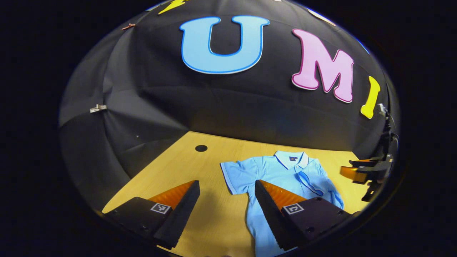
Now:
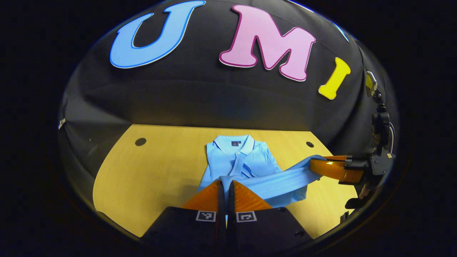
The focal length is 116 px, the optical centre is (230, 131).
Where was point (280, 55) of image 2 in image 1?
[333, 79]
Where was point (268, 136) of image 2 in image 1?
[319, 154]
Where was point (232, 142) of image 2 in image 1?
[290, 158]
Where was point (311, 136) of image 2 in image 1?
[352, 155]
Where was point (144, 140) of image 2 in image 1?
[205, 147]
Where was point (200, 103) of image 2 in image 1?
[269, 118]
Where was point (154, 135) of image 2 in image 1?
[216, 144]
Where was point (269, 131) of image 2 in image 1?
[319, 150]
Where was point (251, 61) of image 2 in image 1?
[315, 84]
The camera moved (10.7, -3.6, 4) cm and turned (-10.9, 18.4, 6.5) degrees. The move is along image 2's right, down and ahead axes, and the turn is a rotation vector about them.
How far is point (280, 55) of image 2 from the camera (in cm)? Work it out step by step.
In image 1: (333, 79)
Lens distortion: too large to triangulate
Estimated depth ~ 27.3 cm
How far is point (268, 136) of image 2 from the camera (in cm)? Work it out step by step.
In image 1: (319, 154)
Lens distortion: too large to triangulate
Estimated depth ~ 53.4 cm
